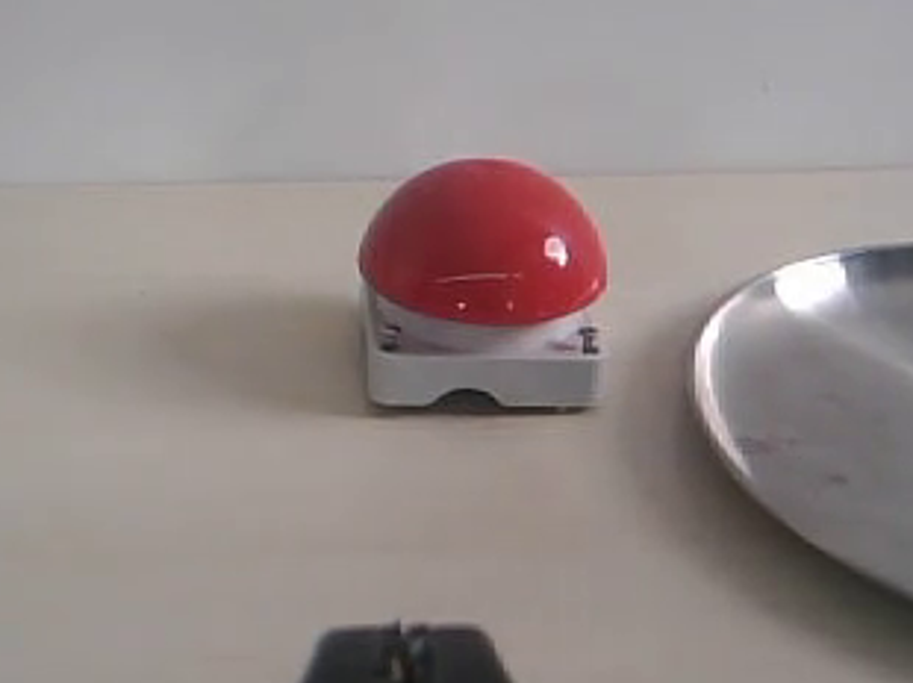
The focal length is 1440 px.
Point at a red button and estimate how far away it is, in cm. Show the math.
Pixel: (481, 242)
Edge pixels: (363, 242), (599, 242)
Span in pixels = 599 − 363 = 236 px
Actual span ≈ 8.8 cm
Depth = focal length × actual span ÷ span in pixels = 1440 × 8.8 ÷ 236 = 53.7 cm
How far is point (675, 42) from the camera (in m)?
0.727
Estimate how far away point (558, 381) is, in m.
0.537
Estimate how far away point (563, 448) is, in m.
0.519
